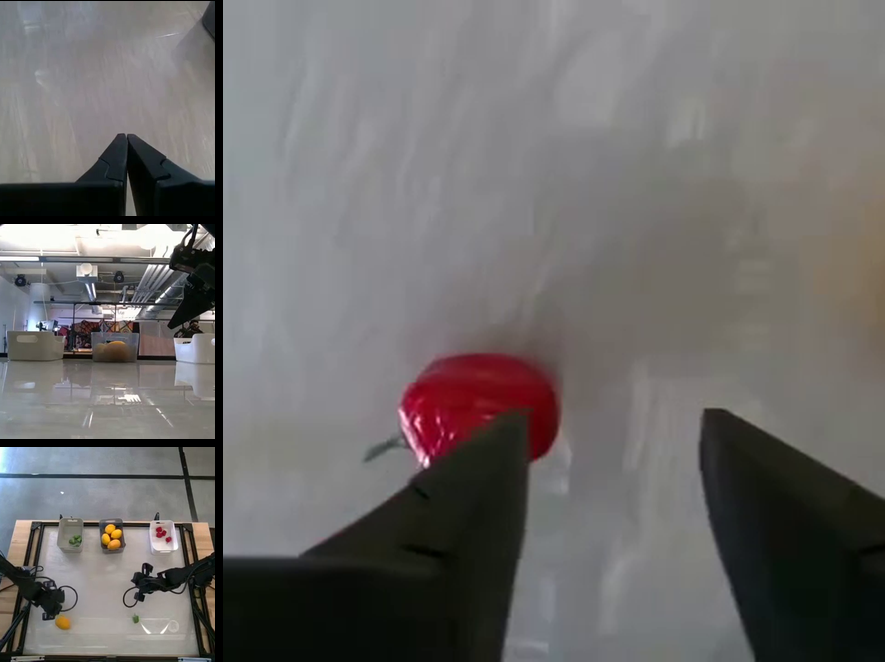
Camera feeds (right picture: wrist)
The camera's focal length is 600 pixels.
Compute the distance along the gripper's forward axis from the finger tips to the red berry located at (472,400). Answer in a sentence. To be level with the red berry located at (472,400), the gripper must still advance 2.6 cm.
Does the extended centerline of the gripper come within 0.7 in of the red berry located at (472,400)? nope
